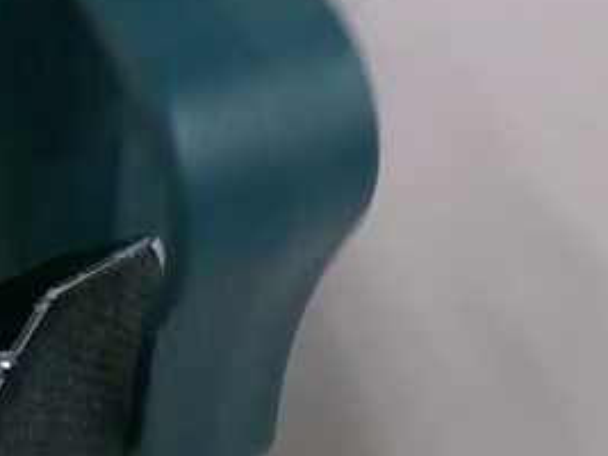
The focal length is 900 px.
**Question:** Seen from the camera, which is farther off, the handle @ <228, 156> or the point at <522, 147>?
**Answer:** the point at <522, 147>

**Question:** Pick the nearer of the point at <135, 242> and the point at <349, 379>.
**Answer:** the point at <135, 242>

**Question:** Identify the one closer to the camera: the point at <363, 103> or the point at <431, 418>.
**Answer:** the point at <363, 103>

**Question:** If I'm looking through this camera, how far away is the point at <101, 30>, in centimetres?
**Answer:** roughly 6.9cm

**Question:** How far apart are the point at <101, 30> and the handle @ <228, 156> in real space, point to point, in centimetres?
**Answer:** roughly 1.4cm

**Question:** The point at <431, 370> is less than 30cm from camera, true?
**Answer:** yes

